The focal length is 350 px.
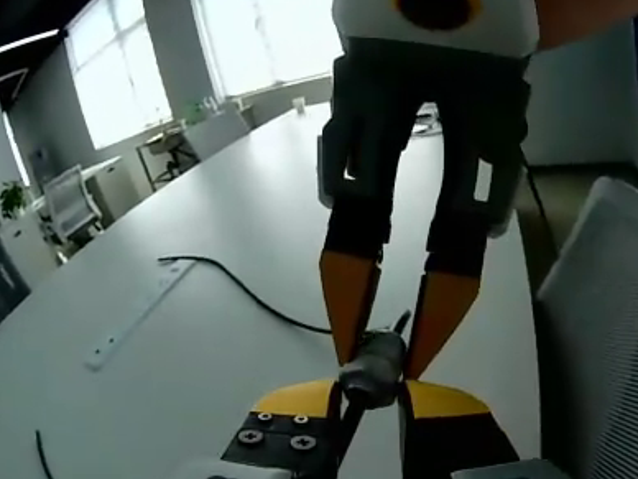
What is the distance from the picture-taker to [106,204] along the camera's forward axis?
3.000m

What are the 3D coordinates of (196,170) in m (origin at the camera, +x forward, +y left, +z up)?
(1.366, 0.515, 0.279)

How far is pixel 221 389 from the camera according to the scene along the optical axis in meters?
0.366

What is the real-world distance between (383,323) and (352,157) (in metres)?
0.292

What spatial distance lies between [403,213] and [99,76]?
14.812 feet

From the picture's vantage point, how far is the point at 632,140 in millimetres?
1677

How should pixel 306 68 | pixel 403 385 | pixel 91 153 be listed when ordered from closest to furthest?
pixel 403 385
pixel 306 68
pixel 91 153

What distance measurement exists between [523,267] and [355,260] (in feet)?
1.181

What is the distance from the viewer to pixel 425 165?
775 millimetres

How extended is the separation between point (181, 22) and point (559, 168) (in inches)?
136.81

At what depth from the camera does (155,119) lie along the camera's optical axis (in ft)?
11.009

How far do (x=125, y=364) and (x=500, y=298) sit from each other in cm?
52.0

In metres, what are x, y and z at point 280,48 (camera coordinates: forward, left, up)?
(2.484, 0.353, 1.513)

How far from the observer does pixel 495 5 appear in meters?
0.080

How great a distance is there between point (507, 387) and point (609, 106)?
8.254 feet

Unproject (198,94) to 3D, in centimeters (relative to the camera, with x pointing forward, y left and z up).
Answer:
(292.3, 116.8, 132.1)

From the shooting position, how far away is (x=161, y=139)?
9.728 ft

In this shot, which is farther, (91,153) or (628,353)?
(91,153)

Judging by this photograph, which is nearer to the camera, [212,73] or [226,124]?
[226,124]

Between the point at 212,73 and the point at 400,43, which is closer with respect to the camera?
the point at 400,43

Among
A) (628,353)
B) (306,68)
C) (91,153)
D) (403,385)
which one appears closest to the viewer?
(403,385)

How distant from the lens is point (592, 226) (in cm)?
25.6

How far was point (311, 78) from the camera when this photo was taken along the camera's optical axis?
97.93 inches
